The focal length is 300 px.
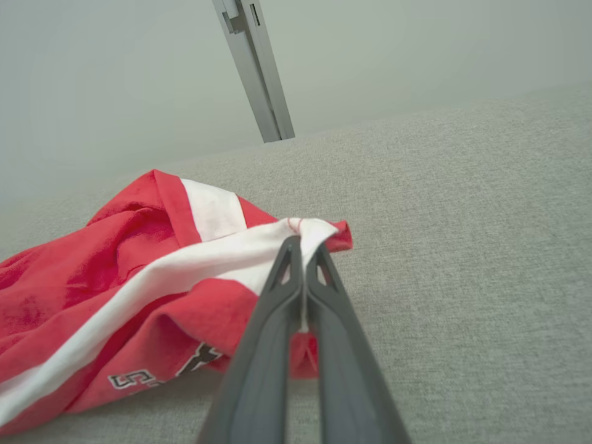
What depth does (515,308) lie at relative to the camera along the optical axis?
14.7 centimetres

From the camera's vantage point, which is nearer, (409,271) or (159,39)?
(409,271)

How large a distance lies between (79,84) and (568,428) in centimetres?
83.1

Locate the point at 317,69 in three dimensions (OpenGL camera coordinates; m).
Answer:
(0.041, 0.288, -0.575)

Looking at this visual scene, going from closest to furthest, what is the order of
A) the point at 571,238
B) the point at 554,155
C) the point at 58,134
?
the point at 571,238, the point at 554,155, the point at 58,134

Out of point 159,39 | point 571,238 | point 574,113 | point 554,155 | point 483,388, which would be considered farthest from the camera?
point 159,39

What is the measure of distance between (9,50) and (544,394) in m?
0.91

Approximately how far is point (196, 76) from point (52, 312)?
54.4cm

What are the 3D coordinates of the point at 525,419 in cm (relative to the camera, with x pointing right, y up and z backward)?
(9.0, -7.7, -11.7)

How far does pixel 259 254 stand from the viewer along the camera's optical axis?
0.386ft

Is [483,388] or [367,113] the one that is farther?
[367,113]

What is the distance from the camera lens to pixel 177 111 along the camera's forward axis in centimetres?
64.3

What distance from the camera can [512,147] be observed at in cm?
24.1

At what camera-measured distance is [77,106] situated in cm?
64.5

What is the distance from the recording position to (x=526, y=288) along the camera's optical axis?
0.15 meters

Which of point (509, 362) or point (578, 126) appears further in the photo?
point (578, 126)

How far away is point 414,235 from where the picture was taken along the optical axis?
19.4 cm

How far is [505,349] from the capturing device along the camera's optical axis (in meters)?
0.14

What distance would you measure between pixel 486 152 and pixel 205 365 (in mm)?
255

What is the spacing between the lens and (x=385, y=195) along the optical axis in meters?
0.23

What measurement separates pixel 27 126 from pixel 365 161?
81.1cm

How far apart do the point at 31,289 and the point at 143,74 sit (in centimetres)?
55.3

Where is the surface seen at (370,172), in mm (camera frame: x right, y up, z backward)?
(64, 42, -259)
